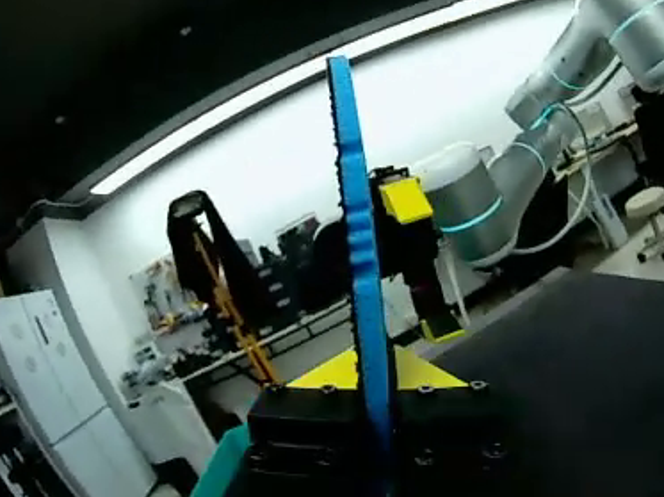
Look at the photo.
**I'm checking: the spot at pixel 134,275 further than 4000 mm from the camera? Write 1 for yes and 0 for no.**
0

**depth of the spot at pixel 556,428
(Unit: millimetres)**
434 mm.

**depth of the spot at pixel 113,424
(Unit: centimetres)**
254.8 cm.

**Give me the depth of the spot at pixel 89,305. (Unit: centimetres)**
292.3 cm.

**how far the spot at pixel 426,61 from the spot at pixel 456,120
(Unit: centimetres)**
63.6 cm.

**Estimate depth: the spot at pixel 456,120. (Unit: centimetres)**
309.8 cm.

